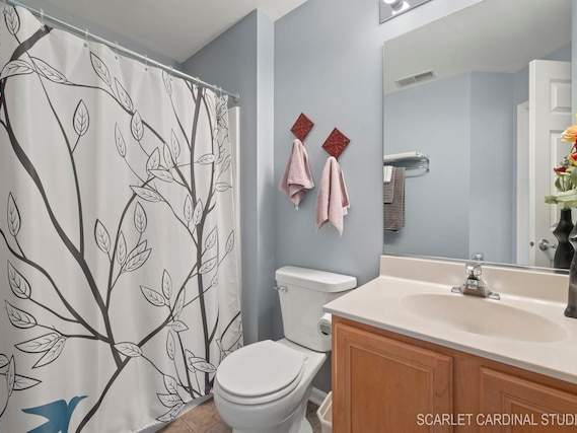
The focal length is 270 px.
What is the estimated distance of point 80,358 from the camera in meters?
1.15

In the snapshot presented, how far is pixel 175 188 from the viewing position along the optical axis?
57.1 inches

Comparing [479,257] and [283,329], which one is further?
[283,329]

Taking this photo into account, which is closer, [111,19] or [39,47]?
[39,47]

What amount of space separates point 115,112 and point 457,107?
5.16 ft

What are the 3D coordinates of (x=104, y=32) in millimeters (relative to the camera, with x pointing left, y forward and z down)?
(1271, 1836, -1269)

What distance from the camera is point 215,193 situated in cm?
163

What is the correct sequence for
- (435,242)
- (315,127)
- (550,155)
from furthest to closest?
(315,127) > (435,242) > (550,155)

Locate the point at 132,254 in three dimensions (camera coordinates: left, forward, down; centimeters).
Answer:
(76, 129, 18)

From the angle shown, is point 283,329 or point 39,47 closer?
point 39,47

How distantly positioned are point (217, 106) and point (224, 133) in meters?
0.17

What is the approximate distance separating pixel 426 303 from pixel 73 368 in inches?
58.8

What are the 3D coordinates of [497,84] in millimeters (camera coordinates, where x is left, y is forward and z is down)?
(-862, 1122, -545)

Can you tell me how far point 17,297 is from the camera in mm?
998

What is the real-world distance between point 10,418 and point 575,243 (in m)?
2.05

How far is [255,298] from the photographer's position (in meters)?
1.76

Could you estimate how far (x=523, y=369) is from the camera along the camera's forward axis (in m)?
0.63

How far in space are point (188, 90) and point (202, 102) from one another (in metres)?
0.10

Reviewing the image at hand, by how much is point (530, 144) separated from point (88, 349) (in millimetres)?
2004

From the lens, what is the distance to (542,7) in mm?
1046

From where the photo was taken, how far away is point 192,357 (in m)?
1.50

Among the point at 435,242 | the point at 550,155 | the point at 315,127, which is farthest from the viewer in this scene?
the point at 315,127

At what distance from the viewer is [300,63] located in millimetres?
1674
